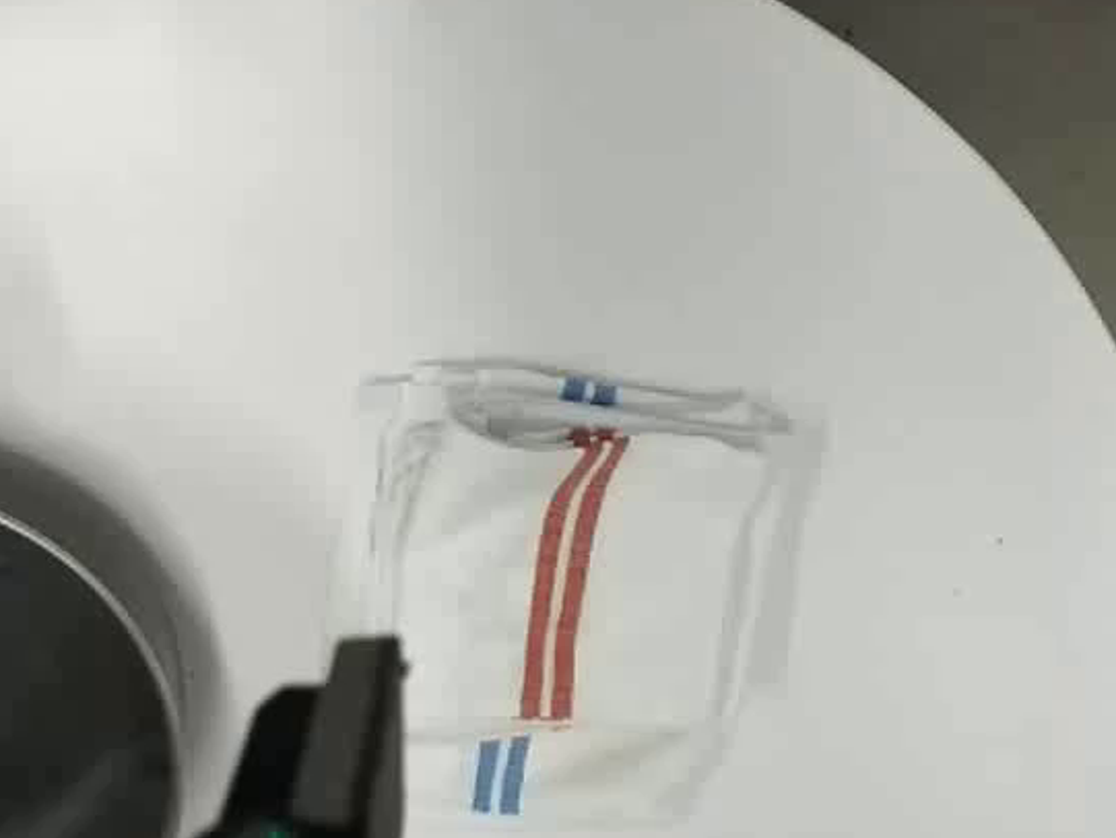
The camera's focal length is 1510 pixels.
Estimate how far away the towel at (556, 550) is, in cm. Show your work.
Physical span: about 21.0 cm
Opposite edges: (522, 818), (580, 374)
Apparent span = sqrt((580 - 522)^2 + (818 - 374)^2) = 448 px
Distance = focal length * physical span / apparent span = 1510 * 21.0 / 448 = 70.8 cm
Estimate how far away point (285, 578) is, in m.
0.693
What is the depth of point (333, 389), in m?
0.668
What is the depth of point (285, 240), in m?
0.645
